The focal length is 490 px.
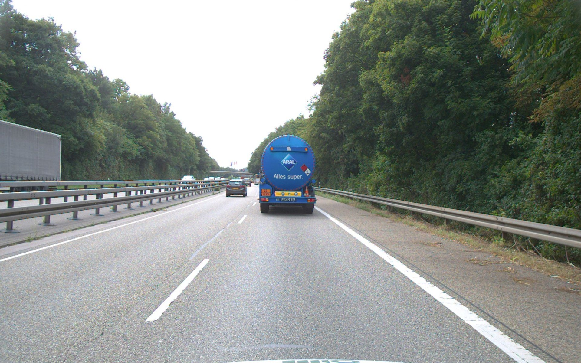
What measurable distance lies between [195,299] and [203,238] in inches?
253

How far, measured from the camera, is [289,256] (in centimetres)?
991

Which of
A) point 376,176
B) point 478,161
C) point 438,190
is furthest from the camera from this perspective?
point 376,176

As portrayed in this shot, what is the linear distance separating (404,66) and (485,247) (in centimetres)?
1188

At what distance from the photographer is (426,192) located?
25325mm

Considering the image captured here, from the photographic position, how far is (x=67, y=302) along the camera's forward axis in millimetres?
6086

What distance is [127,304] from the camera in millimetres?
6047

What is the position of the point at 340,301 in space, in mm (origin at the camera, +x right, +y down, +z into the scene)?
(576, 1497, 6249)

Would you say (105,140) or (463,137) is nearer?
(463,137)

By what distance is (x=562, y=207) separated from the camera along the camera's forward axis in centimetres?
1440

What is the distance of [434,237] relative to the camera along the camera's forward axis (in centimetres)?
1345

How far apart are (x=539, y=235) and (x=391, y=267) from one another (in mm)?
3501

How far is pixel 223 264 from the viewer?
29.3ft

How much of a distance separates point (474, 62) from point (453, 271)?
14.2 metres

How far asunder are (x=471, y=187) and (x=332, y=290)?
14.9 m

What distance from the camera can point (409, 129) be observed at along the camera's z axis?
26.3 metres

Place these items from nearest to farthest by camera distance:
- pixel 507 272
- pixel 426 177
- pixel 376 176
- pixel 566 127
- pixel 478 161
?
1. pixel 507 272
2. pixel 566 127
3. pixel 478 161
4. pixel 426 177
5. pixel 376 176

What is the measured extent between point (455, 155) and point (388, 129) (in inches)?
320

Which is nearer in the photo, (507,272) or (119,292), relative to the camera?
(119,292)

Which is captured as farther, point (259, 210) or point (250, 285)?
point (259, 210)

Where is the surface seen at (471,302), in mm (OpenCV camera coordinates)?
(2305, 1542, 6380)

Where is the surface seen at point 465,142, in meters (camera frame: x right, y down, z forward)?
(7.57, -1.51, 21.73)

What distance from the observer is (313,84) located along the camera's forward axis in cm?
4911
